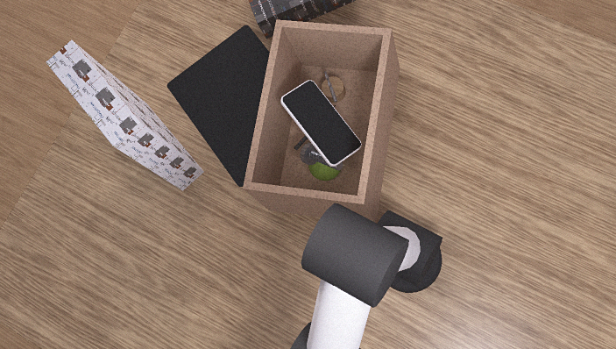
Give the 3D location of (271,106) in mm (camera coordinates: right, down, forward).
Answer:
(-62, -115, 1257)

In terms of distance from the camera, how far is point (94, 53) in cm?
250.6

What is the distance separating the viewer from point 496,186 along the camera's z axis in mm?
1290

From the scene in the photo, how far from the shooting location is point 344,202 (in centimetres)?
116.4

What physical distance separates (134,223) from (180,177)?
0.138m

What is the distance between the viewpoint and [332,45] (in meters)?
1.299

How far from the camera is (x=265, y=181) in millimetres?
1274

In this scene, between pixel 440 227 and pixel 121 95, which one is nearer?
pixel 121 95

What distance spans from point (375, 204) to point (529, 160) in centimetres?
28.3

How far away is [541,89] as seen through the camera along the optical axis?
1.317m

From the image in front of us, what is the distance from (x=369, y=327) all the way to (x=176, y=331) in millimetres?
349

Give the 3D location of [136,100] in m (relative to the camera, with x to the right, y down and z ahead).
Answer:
(-0.308, -0.133, 1.334)

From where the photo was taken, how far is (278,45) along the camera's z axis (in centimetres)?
125.4

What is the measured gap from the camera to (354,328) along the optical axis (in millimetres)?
883

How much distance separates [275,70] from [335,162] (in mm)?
190

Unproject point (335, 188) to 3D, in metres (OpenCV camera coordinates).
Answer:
(0.049, 0.026, 1.344)

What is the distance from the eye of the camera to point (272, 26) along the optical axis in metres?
1.415

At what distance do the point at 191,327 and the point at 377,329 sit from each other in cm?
33.4

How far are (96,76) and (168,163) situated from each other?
20.3cm
